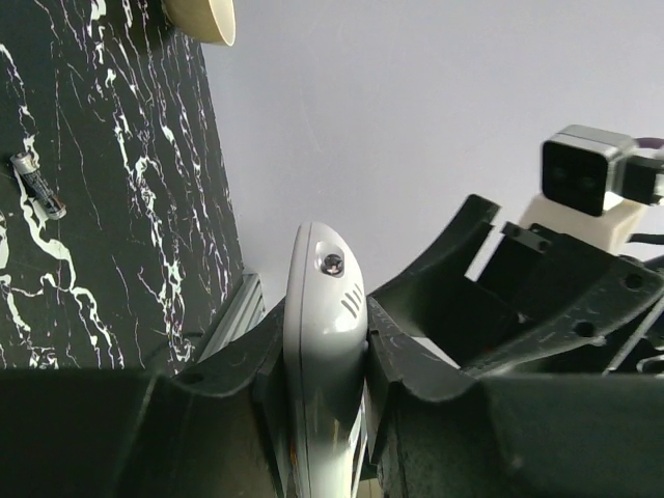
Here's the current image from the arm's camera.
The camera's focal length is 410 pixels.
Query: Please determine whether the spot at (117, 20) is closer to the camera than the spot at (583, 115).
(A) Yes (B) No
Result: (A)
Query: What's the distance between the spot at (593, 58) and the spot at (24, 45)?
(A) 99 mm (B) 193 mm (C) 731 mm (D) 376 mm
Result: (C)
Query: Need depth of the spot at (440, 249) from the camera.
(A) 437 mm (B) 251 mm
Result: (B)
Query: Which is closer to the camera if you compare the spot at (67, 357) and the spot at (593, 58)?
(A) the spot at (593, 58) (B) the spot at (67, 357)
Result: (B)
Query: Does the gap between the lens and the spot at (24, 45) exceed 400 mm?
(A) Yes (B) No
Result: (B)
Query: The spot at (73, 291) from the spot at (67, 357), distance?
(A) 44 mm (B) 99 mm (C) 66 mm (D) 148 mm
Result: (A)
Query: is the spot at (73, 291) further away than 100 mm from cam
(A) No (B) Yes
Result: (B)
